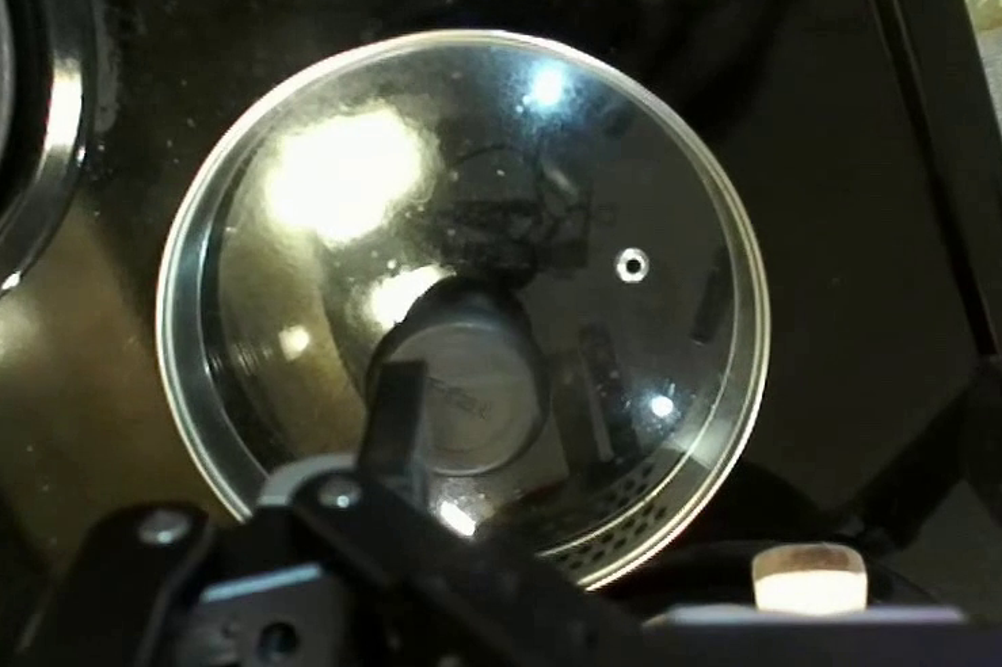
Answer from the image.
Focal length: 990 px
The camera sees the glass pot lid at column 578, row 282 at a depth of 354 millimeters.
